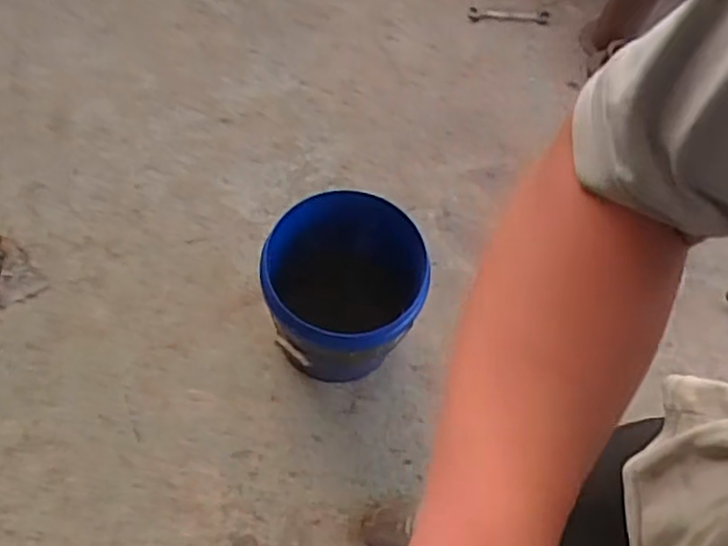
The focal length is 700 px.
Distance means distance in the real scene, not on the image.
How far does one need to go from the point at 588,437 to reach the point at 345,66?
4.512 ft

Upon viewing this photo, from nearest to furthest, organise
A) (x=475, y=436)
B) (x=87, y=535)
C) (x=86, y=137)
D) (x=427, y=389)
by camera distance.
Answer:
(x=475, y=436), (x=87, y=535), (x=427, y=389), (x=86, y=137)

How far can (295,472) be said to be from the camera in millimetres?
1280

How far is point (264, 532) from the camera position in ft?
4.046

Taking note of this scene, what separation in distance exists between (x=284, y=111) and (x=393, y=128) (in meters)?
0.252

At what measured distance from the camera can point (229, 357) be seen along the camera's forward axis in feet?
4.534

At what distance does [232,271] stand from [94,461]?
0.454 meters

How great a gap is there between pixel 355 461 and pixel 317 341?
291mm

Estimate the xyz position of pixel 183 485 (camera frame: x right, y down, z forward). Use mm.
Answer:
(-331, 390, 1264)

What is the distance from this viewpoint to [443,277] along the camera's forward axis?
4.682 ft

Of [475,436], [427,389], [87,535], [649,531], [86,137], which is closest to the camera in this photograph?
[475,436]

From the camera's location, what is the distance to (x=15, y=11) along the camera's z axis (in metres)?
1.628

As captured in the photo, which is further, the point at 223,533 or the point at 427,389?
the point at 427,389

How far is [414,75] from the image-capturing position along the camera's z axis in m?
1.569

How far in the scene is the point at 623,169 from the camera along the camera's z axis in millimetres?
325

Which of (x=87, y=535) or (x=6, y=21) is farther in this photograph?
(x=6, y=21)

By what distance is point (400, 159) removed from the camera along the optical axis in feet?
5.039

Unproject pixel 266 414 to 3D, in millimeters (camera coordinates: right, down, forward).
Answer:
(-186, 271, 1326)

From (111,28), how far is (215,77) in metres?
0.293

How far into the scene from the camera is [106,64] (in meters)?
1.613

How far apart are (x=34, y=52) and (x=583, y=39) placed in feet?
4.081

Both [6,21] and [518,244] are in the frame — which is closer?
[518,244]

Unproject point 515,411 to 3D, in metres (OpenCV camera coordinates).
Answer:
(0.071, 0.065, 0.334)
